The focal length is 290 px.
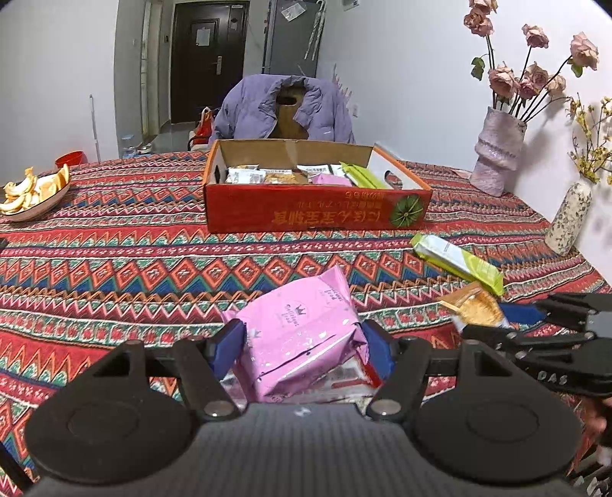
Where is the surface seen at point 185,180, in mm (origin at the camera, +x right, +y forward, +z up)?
(-222, 490, 139)

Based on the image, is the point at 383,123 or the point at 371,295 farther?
the point at 383,123

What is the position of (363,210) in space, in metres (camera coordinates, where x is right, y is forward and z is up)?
(0.082, 0.385, 0.062)

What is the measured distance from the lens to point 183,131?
358.8 centimetres

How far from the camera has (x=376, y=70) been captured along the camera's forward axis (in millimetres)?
1448

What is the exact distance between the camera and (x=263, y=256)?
0.336 metres

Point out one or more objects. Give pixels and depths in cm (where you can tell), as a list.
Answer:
- purple jacket (248, 109): 111.4 cm
- red cardboard box (317, 208): 36.9 cm
- pink snack packet (302, 329): 14.1 cm
- small speckled vase (568, 218)

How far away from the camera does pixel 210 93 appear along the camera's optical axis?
3.899m

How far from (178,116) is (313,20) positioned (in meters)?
2.825

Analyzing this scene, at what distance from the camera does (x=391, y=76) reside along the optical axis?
129.7 centimetres

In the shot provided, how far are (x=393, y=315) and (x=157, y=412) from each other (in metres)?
0.263

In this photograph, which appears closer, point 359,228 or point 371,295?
point 371,295

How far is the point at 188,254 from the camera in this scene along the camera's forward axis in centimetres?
32.2

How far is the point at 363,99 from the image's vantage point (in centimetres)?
166.0

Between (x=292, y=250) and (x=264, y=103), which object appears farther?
(x=264, y=103)

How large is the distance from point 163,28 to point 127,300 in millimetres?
4553

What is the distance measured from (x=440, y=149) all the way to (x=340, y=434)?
4.015ft

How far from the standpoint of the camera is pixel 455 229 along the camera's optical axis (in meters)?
0.451
